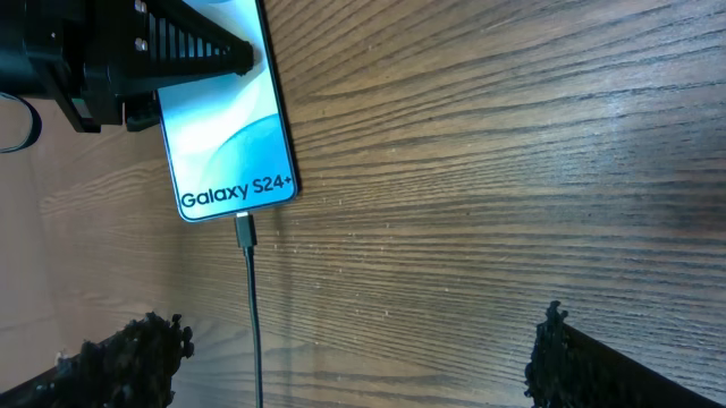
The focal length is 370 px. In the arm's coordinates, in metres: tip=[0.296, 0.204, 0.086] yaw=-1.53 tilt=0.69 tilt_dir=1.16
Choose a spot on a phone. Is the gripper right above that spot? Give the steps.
Phone: at (225, 130)
Spot straight below the gripper: (484, 252)
Gap right in the picture ≈ -0.166 m
Gap up in the picture ≈ 0.059 m
Picture right, in the arm's axes = (cos(yaw), sin(yaw)) = (cos(-1.53), sin(-1.53)) = (0.041, -0.999)
Picture up, in the arm's axes = (-sin(yaw), cos(yaw)) = (0.999, 0.041)
Move = gap right * picture right + gap up * picture up = -0.166 * (0.041, -0.999) + 0.059 * (0.999, 0.041) = (0.052, 0.168) m
New position = tip + move = (0.296, 0.204) + (0.052, 0.168) = (0.348, 0.372) m
Length of the move = sqrt(0.052^2 + 0.168^2) = 0.176 m
Lined up (within 0.02 m)? 0.176 >= 0.02, so no
